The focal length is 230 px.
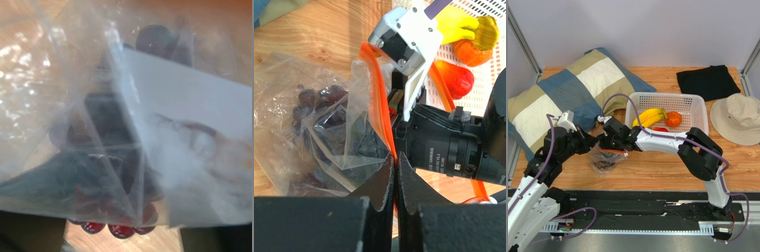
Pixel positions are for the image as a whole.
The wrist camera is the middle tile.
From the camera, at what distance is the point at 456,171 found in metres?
0.182

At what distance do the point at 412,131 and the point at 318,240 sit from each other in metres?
0.160

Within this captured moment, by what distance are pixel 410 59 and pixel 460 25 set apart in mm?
259

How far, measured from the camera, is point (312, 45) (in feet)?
0.999

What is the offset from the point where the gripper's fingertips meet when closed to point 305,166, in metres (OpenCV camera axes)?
(-0.095, 0.025, 0.117)

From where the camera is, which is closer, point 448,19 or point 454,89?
point 448,19

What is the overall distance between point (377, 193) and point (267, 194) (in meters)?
0.225

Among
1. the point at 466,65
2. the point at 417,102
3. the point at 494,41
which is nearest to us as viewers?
the point at 417,102

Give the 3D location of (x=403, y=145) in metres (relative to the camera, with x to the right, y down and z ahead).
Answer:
(0.018, 0.015, 0.175)

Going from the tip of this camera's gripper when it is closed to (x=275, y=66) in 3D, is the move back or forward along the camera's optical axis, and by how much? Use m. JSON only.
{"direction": "forward", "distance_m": 0.126}

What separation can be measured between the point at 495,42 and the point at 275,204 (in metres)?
0.412

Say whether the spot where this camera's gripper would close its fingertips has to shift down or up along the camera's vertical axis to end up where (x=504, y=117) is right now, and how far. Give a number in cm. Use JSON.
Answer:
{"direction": "up", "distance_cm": 2.5}

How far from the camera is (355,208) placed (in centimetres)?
3.3

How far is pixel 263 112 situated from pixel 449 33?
0.963 feet

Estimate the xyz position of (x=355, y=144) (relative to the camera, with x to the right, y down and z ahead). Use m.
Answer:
(-0.019, 0.015, 0.182)

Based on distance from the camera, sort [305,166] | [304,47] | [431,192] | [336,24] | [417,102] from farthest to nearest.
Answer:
[336,24]
[304,47]
[305,166]
[417,102]
[431,192]

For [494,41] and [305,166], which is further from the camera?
[494,41]

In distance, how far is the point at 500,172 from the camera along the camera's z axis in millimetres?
165

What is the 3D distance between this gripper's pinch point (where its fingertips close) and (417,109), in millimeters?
58

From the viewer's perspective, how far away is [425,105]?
19.4 centimetres

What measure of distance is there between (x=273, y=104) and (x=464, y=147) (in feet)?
0.702

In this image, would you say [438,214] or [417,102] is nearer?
[438,214]

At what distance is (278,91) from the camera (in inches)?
10.68

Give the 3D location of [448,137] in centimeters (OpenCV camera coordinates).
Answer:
(5.5, 0.9, 17.8)

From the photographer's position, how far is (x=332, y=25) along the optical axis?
1.056 feet

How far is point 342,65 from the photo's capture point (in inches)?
12.83

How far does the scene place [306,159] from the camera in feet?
0.872
